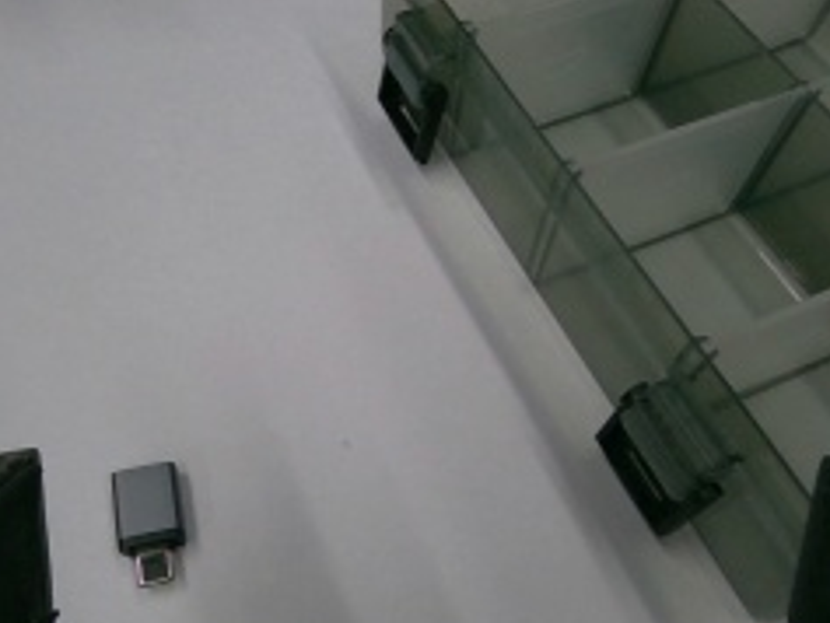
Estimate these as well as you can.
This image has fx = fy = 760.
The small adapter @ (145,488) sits 0.169 m from the camera.
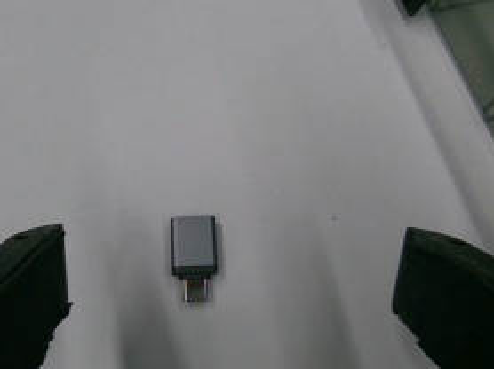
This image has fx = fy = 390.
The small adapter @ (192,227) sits 0.123 m from the camera.
